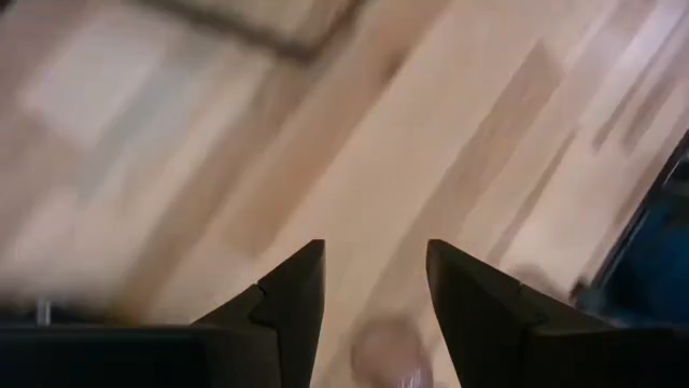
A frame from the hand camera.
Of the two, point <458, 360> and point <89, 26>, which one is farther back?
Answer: Point <89, 26>
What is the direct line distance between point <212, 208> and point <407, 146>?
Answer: 17.0 centimetres
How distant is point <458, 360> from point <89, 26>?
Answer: 27.2 centimetres
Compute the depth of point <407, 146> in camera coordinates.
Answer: 30.9 centimetres
